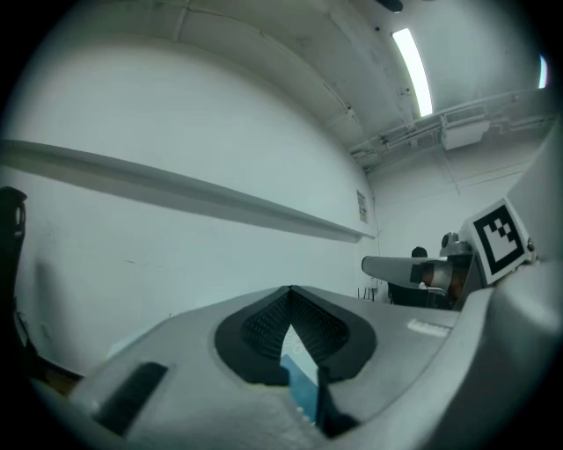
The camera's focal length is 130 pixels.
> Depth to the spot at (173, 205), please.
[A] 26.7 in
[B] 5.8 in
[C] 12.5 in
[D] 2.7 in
[A] 26.7 in
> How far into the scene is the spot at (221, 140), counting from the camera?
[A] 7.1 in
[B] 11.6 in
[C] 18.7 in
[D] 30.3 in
[D] 30.3 in
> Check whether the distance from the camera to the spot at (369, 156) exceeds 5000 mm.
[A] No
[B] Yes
[A] No
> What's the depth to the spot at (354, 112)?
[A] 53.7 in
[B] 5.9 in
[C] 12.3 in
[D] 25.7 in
[A] 53.7 in
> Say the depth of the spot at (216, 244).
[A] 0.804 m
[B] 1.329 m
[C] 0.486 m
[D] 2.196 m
[A] 0.804 m
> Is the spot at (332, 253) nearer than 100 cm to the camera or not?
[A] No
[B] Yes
[A] No
